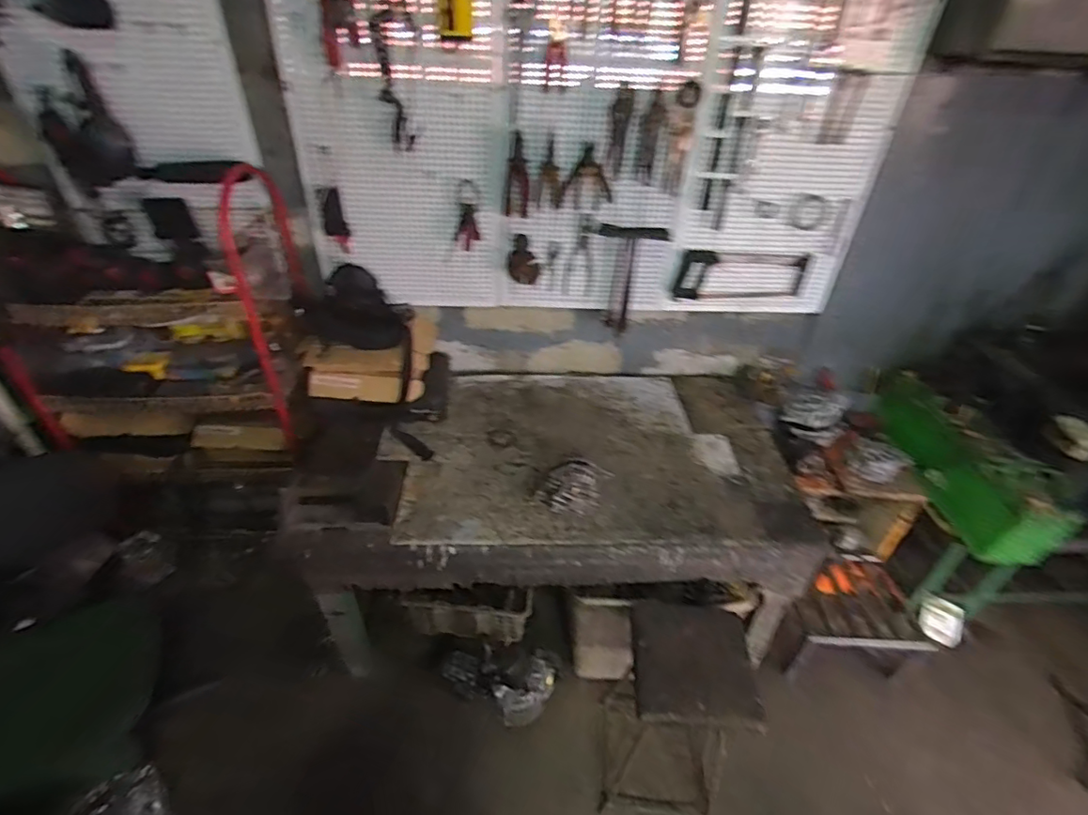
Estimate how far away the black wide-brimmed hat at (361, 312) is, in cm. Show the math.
Opposite edges: (303, 314), (406, 314)
True size across the view: about 28.9 cm
Apparent size = 406 - 303 = 103 px
Focal length: about 540 px
Depth = focal length * true size / apparent size = 540 * 28.9 / 103 = 151.5 cm
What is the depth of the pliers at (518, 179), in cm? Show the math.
Opposite edges: (518, 130), (518, 214)
True size across the view: about 21.9 cm
Apparent size = 214 - 130 = 84 px
Depth = focal length * true size / apparent size = 540 * 21.9 / 84 = 140.8 cm
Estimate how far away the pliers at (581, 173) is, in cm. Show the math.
Opposite edges: (592, 142), (560, 202)
True size across the view: about 17.6 cm
Apparent size = sqrt((592 - 560)^2 + (202 - 142)^2) = 68 px
Depth = focal length * true size / apparent size = 540 * 17.6 / 68 = 139.8 cm
